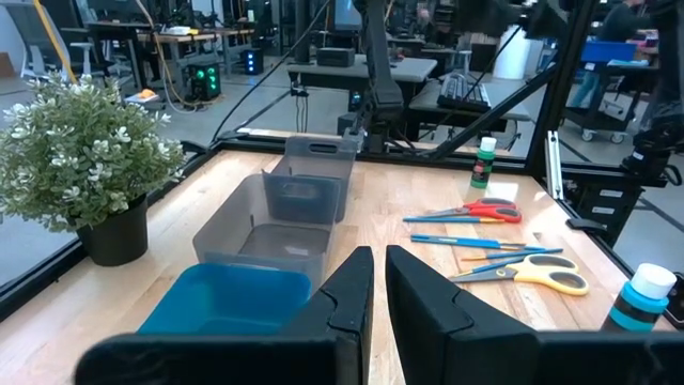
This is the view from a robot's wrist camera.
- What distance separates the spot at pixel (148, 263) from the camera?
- 44 cm
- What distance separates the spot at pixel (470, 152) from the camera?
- 84 cm
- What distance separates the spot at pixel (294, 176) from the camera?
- 51 cm
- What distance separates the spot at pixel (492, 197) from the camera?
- 66 cm
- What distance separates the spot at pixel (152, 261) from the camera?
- 45 cm
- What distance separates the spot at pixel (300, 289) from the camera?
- 35 cm
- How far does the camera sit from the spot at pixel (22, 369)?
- 31 cm
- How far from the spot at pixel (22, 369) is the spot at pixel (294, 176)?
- 35 cm
